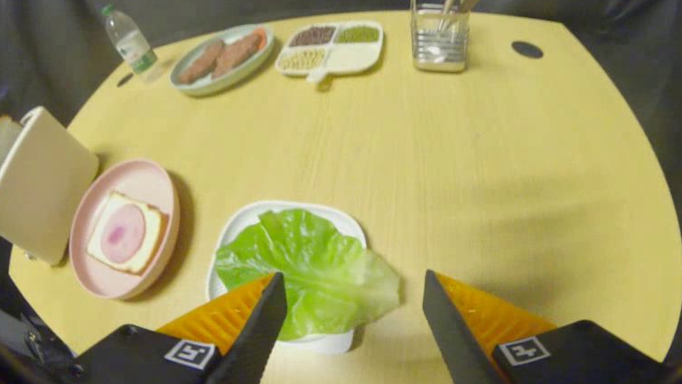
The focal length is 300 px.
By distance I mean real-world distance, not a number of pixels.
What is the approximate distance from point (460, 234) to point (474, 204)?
3.7cm

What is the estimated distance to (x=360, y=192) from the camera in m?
0.286

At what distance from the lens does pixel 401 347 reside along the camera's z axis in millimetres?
202

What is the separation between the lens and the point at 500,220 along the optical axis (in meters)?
0.244

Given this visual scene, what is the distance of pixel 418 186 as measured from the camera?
27.8cm

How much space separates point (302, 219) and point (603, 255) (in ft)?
0.980

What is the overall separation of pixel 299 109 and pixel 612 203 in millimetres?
402

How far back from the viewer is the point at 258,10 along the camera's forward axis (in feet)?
1.969

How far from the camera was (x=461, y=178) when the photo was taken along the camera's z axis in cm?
27.3

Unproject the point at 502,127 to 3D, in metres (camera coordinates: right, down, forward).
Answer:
(0.184, -0.081, 0.294)

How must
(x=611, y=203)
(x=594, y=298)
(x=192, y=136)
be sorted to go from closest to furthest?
1. (x=594, y=298)
2. (x=611, y=203)
3. (x=192, y=136)

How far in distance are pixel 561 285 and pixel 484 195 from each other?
0.417 feet

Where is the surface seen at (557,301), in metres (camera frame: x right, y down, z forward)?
(0.185, 0.117, 0.191)

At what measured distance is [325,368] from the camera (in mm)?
199

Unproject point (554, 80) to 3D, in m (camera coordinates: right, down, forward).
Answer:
(0.307, -0.178, 0.317)

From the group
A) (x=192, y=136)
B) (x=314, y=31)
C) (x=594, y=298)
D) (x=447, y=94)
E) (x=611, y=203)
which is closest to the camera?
(x=594, y=298)

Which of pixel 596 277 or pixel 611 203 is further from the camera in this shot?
pixel 611 203

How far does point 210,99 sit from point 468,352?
1.565 feet

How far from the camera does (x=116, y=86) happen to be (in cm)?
54.0

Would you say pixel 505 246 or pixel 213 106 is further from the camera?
pixel 213 106

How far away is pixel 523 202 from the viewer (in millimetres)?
246

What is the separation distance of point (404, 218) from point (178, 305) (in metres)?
0.247

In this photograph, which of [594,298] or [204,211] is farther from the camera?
[204,211]
